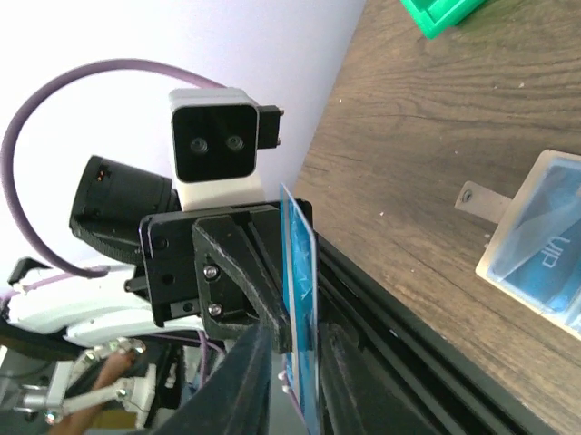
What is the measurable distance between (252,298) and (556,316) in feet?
0.65

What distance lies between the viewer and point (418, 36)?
1.437ft

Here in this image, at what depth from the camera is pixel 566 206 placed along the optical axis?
224 millimetres

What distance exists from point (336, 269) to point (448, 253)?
0.578 feet

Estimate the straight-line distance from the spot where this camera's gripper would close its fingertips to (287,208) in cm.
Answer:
5.0

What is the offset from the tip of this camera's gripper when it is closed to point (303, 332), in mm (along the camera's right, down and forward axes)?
(3, 4, 23)

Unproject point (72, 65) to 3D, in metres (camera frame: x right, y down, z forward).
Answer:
(-0.339, -0.238, 0.548)

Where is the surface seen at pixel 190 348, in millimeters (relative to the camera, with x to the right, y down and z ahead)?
(-286, 380, 1022)

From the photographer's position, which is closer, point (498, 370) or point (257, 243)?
point (257, 243)

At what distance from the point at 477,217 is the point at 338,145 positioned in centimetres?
29.3

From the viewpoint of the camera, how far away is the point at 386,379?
0.33 meters

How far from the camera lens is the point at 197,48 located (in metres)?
0.60

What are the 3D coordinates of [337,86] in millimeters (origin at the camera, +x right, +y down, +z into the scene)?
(84, -227, 613)

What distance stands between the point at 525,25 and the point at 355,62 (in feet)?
0.99

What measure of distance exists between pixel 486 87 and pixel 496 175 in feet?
0.30

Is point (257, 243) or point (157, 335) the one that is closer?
point (257, 243)

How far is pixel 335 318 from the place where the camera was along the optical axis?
41.2 centimetres

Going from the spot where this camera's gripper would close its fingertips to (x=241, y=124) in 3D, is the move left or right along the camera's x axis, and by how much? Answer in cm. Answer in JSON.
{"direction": "left", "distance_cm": 2.5}

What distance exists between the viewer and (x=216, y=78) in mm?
623

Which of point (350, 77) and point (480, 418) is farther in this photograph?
point (350, 77)

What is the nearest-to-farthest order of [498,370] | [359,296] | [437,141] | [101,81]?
[498,370] → [437,141] → [359,296] → [101,81]

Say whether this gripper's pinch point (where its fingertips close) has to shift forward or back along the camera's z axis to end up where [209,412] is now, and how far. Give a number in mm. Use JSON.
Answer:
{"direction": "back", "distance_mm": 41}

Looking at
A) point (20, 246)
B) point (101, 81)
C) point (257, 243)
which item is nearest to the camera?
point (257, 243)

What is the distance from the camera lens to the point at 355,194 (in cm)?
46.9

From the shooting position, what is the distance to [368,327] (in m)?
0.38

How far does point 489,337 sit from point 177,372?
3.968 feet

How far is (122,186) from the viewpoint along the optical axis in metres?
0.25
